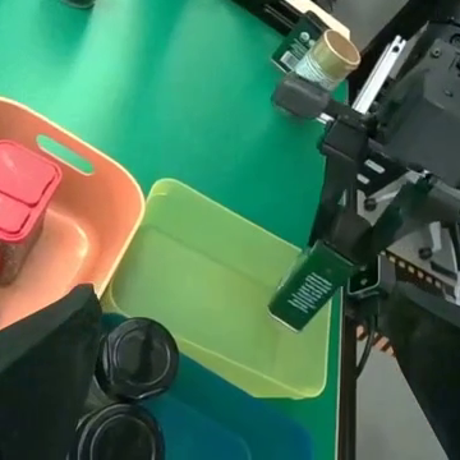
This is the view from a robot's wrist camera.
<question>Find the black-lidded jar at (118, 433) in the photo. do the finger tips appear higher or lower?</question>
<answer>Higher.</answer>
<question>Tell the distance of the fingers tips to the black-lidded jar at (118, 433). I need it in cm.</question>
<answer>Approximately 13 cm.</answer>
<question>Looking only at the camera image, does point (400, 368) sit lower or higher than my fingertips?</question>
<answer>Lower.</answer>
